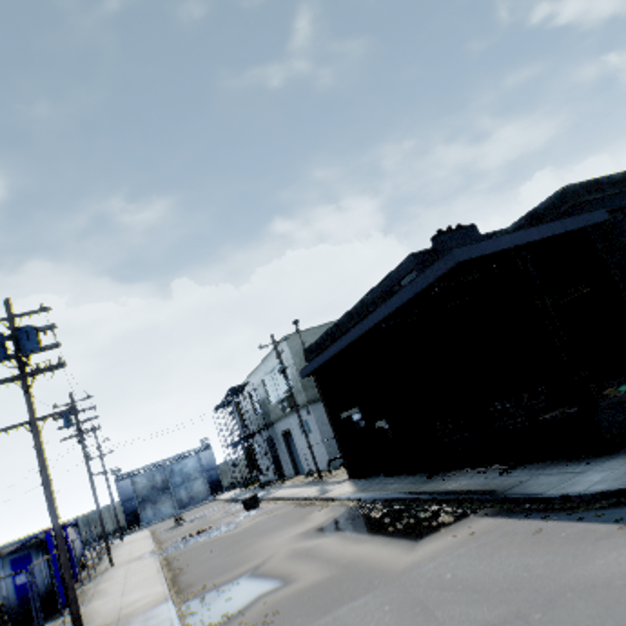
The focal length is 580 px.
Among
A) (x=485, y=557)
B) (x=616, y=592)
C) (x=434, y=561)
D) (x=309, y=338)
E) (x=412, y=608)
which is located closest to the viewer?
(x=616, y=592)

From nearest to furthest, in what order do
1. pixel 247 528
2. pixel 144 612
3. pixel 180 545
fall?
pixel 144 612
pixel 247 528
pixel 180 545

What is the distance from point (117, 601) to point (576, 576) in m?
16.6

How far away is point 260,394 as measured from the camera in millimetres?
54152

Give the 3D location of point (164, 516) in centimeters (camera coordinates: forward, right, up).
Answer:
(6941, -1729, -2342)

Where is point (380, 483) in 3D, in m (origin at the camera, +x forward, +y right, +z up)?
(24.99, 2.82, -7.10)

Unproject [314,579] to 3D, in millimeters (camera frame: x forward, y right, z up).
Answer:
(13823, 41, -6083)

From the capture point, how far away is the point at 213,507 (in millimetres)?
55641

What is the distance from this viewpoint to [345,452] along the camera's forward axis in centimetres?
3056

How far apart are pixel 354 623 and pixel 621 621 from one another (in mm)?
4539

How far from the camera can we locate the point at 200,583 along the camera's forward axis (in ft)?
61.9

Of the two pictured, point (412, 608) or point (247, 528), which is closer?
point (412, 608)

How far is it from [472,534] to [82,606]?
1606 centimetres

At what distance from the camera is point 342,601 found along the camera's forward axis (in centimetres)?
1138

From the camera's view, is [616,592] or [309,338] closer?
[616,592]

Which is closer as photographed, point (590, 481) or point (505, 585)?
point (505, 585)

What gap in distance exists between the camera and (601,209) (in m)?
16.6

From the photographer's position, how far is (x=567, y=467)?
14.5 m

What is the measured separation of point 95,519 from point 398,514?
59.0 meters

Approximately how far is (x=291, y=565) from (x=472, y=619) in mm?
8984

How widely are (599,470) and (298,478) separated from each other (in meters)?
37.2

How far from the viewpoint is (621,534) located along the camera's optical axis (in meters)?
9.33

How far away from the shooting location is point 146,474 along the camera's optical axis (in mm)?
70141
